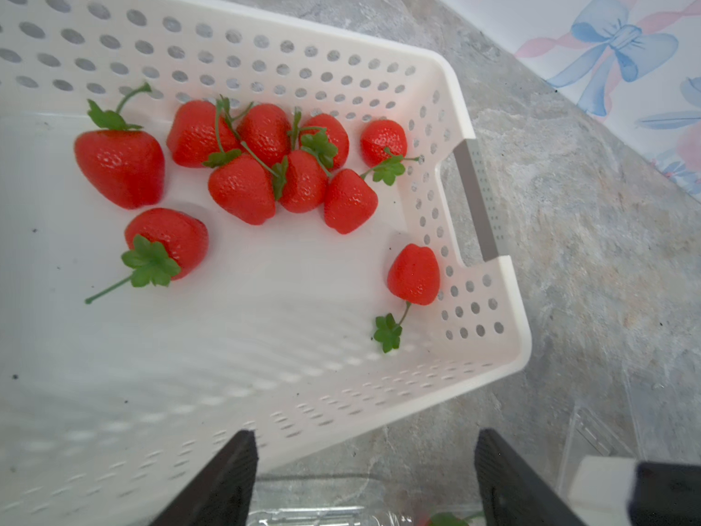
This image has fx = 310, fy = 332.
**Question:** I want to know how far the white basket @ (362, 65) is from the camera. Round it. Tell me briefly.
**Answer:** 21 cm, roughly.

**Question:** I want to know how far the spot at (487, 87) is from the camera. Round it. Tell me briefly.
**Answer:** 37 cm, roughly.

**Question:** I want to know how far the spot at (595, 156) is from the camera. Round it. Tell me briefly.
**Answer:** 43 cm, roughly.

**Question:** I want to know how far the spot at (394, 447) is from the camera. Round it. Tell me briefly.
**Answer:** 22 cm, roughly.

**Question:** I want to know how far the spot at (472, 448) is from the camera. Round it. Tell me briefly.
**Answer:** 24 cm, roughly.

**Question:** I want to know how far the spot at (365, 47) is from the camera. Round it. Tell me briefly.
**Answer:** 20 cm, roughly.

